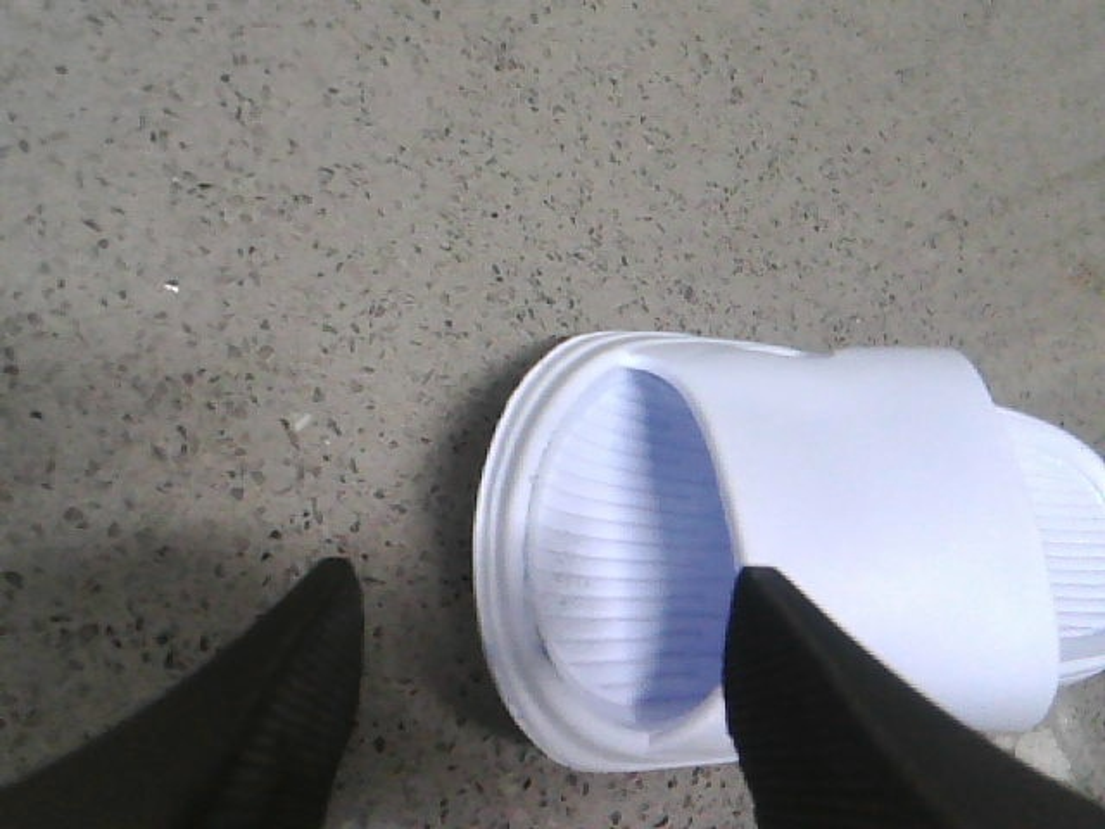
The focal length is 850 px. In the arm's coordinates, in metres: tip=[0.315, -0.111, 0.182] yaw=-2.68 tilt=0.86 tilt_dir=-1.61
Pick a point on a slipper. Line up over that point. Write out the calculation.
Slipper: pixel (662, 461)
Where the gripper would land: (378, 646)
Gap right in the image ≈ 0.054 m
Gap up in the image ≈ 0.040 m
Image right, in the arm's axes = (cos(yaw), sin(yaw)) = (cos(-2.68), sin(-2.68)) = (-0.895, -0.445)
Image up, in the arm's axes = (-sin(yaw), cos(yaw)) = (0.445, -0.895)
Move = gap right × image right + gap up × image up = 0.054 × (-0.895, -0.445) + 0.040 × (0.445, -0.895) = (-0.031, -0.060) m
Target = tip + move = (0.315, -0.111) + (-0.031, -0.060) = (0.284, -0.171) m
Distance to move = √((-0.031)² + (-0.060)²) = 0.068 m
Lined up before the move (within 0.02 m)? 0.068 ≥ 0.02, so no
